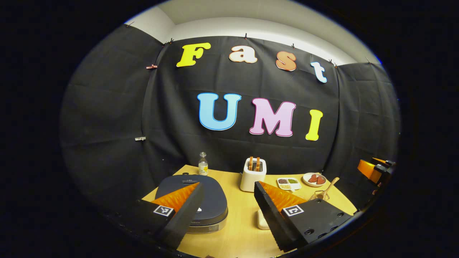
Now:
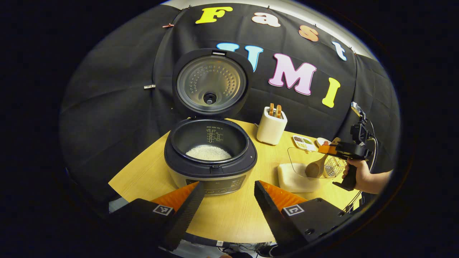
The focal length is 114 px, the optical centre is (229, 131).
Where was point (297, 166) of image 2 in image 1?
hidden
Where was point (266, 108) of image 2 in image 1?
[247, 161]
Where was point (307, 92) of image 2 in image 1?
[289, 133]
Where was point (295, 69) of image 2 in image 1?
[274, 112]
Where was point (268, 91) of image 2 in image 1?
[250, 141]
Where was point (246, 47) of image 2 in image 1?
[225, 96]
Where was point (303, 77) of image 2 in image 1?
[283, 119]
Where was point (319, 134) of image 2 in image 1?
[308, 168]
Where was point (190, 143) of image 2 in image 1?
hidden
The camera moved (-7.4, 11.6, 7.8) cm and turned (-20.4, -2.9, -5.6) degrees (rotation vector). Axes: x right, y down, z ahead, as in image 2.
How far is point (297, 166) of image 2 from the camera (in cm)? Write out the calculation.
Same point in image 1: hidden, so can't triangulate
Depth ≈ 39.1 cm
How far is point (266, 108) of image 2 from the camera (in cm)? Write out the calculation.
Same point in image 1: (247, 161)
Lens distortion: too large to triangulate
Depth ≈ 64.1 cm
